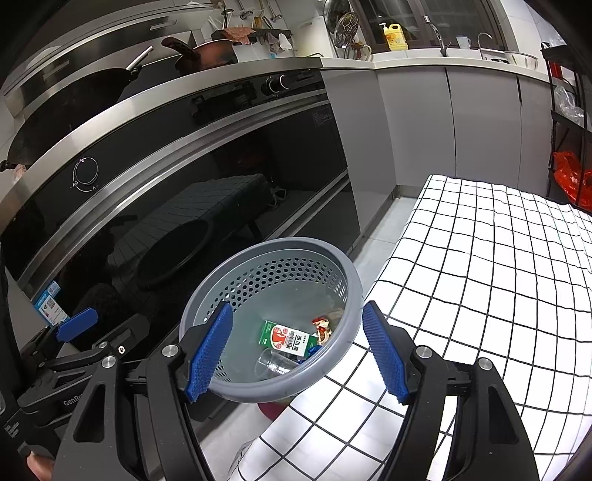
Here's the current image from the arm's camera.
Prompt: Camera distance of the surface at (239,199)? Give it in inches. Answer in JSON.
Response: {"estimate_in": 18.3}

Prompt: Need to know the nearer one: the surface at (299,131) or the checked tablecloth seen at (481,277). Answer in JSON.
Response: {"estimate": "checked tablecloth seen at (481,277)"}

Prompt: Could you estimate how far the surface at (438,144) is from the camera? Give it in inches. Answer in JSON.
Response: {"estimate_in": 33.6}

Prompt: What's the 3D distance the surface at (114,172) to the surface at (239,199)? Give it in inches. Answer in JSON.
Response: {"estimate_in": 10.5}

Prompt: Checking: how far is the surface at (328,380) from my camera right now? Give it in inches. Answer in JSON.
Response: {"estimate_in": 8.0}

Prompt: Depth to the surface at (299,261), please. Give it in inches. Answer in JSON.
Response: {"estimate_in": 15.5}

Prompt: How far does the surface at (377,319) lie from the point of view of this shot? Give it in inches. Answer in JSON.
Response: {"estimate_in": 3.8}

